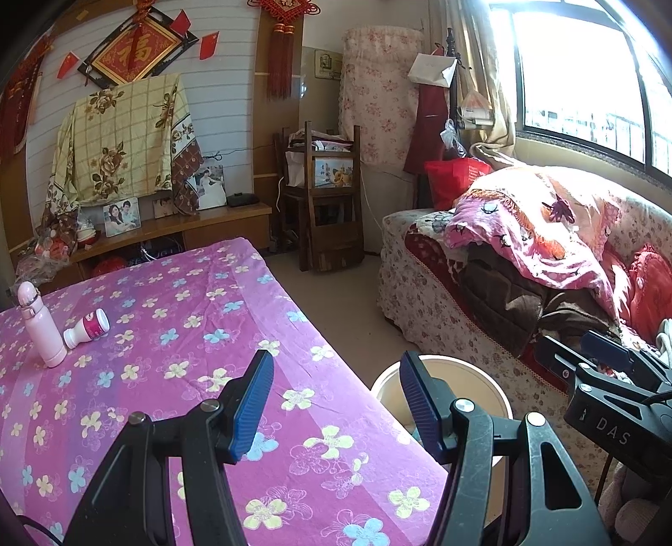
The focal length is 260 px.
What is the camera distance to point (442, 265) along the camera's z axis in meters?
0.751

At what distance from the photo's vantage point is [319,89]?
1615 millimetres

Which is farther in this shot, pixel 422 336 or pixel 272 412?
pixel 422 336

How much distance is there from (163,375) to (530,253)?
0.861 meters

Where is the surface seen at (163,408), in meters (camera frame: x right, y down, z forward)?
(-0.222, 0.169, 0.244)

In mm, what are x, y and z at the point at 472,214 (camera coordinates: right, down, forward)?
(378, -168, 638)

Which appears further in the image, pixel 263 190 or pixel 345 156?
pixel 263 190

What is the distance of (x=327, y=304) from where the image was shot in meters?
1.283

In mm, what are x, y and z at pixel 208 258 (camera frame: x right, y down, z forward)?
(-365, -45, 682)

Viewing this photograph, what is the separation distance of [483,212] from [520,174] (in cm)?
39.0

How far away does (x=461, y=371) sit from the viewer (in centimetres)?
44.7

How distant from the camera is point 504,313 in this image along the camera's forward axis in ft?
1.797

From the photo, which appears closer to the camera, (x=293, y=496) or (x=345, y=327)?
(x=293, y=496)

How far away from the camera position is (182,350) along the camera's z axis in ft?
1.139

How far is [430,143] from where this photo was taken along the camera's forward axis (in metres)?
1.243

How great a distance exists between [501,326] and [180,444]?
0.684 meters

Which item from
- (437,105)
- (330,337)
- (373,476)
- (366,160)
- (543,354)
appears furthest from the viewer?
(366,160)

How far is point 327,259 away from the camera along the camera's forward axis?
155.9 cm

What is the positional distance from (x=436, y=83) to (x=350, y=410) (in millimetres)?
1565

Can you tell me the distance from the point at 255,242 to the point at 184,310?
1.144 m

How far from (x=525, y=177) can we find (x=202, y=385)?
1127 mm

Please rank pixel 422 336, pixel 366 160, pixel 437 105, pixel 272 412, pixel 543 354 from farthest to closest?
pixel 366 160 > pixel 437 105 > pixel 422 336 > pixel 272 412 > pixel 543 354

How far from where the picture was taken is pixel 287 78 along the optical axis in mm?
1433
